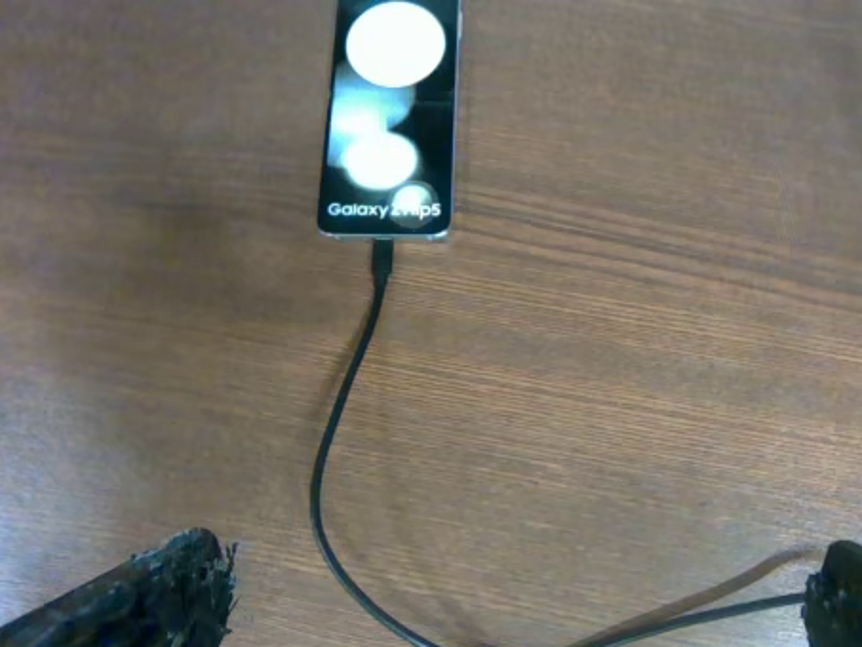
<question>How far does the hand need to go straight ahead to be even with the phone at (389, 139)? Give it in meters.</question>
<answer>0.283m</answer>
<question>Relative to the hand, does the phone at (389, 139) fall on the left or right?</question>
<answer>Left</answer>
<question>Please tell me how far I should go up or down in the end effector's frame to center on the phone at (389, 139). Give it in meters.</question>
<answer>Up by 0.031m</answer>
